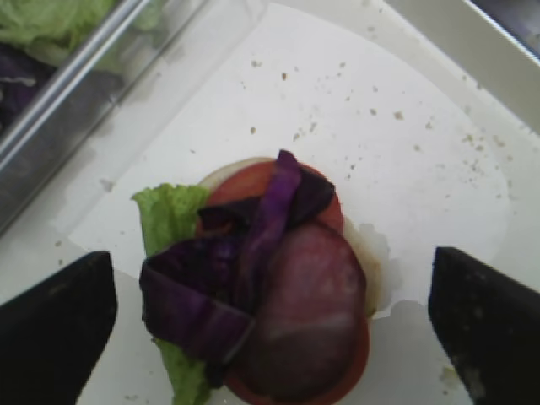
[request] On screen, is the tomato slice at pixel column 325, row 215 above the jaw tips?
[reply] yes
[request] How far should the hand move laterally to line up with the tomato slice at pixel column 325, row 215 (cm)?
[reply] 1.9 right
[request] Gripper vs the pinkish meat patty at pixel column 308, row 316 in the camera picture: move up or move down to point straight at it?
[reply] down
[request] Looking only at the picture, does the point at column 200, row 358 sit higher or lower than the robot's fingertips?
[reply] lower
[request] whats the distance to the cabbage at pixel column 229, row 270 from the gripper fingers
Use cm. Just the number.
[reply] 1.9
